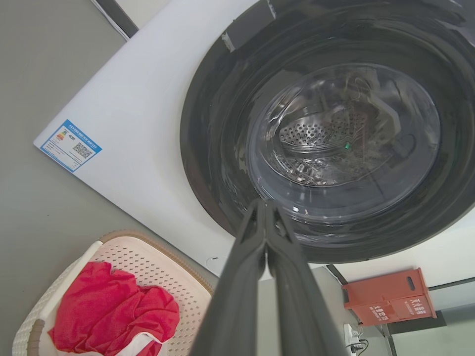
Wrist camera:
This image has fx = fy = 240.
Does the red box measure less than 1 foot from side to side? True or false? False
